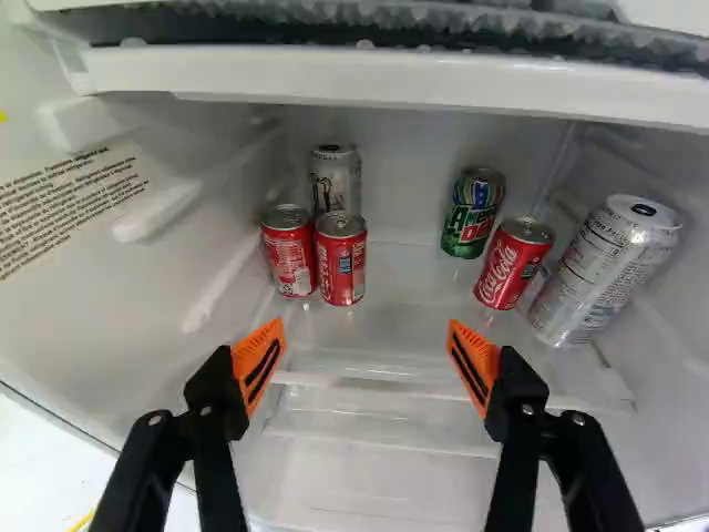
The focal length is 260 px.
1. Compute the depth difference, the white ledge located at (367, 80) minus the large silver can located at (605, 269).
about -11.5 centimeters
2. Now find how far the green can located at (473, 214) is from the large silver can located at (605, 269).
about 16.2 centimeters
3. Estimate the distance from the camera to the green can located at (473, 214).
about 35.0 centimeters
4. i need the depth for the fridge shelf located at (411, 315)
about 40.3 centimeters
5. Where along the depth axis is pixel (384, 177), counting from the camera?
about 39.0 centimeters
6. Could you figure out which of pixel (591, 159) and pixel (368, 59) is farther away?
pixel (591, 159)
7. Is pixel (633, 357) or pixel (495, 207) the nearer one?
pixel (633, 357)
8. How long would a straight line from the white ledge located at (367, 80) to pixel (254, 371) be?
about 14.9 centimeters
